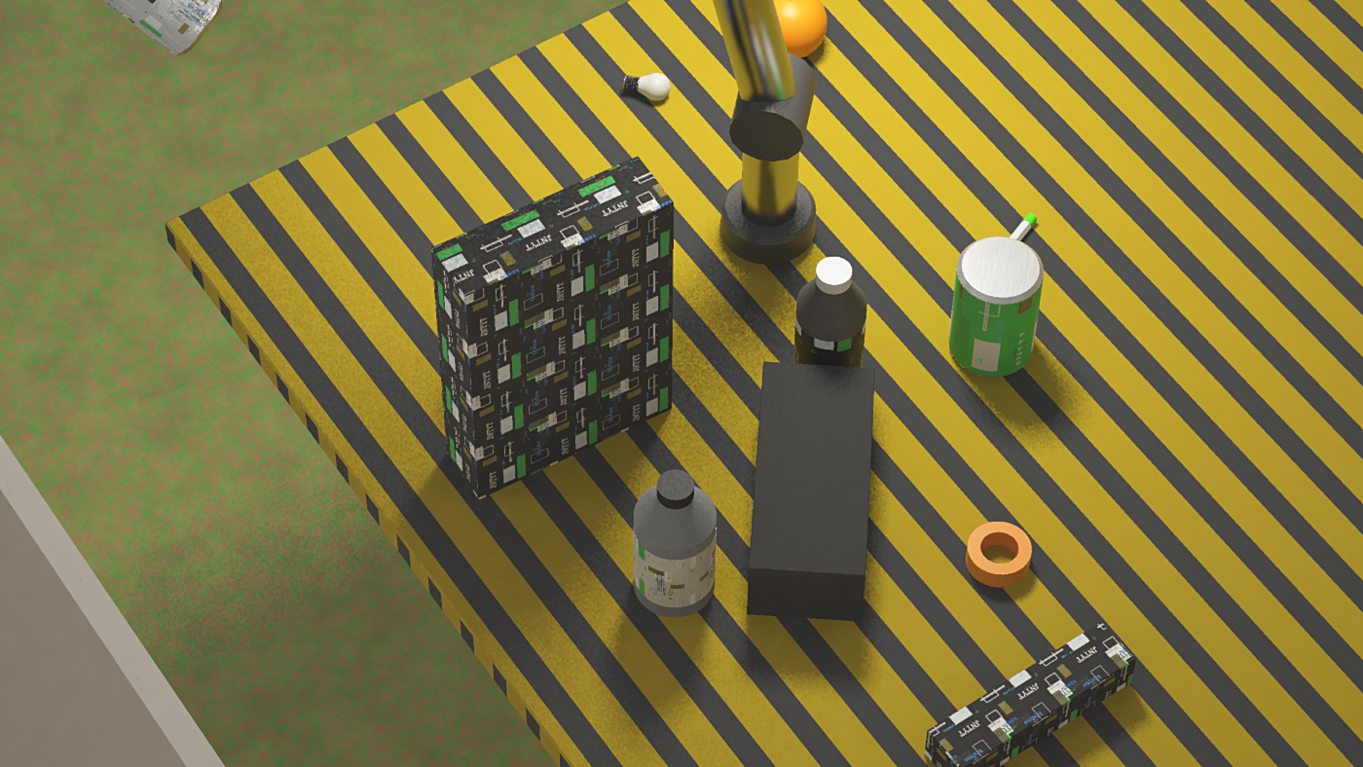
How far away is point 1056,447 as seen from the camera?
2999 mm

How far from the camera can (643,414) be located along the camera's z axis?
3.00 metres

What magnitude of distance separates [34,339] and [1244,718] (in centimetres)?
175.2

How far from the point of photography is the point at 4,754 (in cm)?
285.5

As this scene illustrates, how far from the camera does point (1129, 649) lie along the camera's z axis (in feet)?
9.44

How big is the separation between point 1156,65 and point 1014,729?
0.77 metres

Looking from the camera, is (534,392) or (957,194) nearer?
(534,392)

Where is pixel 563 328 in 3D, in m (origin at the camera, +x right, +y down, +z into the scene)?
(-0.096, -0.045, 2.844)

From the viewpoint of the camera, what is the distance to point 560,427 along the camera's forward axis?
9.670ft

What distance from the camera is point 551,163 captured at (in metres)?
3.19

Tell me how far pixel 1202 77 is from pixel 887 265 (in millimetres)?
377

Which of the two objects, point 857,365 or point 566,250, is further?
point 857,365

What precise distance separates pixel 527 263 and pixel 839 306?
0.31 metres

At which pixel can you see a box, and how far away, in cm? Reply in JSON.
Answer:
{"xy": [1033, 703], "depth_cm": 280.2}

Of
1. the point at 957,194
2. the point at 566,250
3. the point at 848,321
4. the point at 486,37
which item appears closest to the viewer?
the point at 566,250

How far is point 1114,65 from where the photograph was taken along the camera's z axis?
3265 millimetres

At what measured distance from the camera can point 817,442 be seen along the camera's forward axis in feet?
9.57

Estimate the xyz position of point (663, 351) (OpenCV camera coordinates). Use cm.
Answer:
(-1.5, -2.7, 294.8)
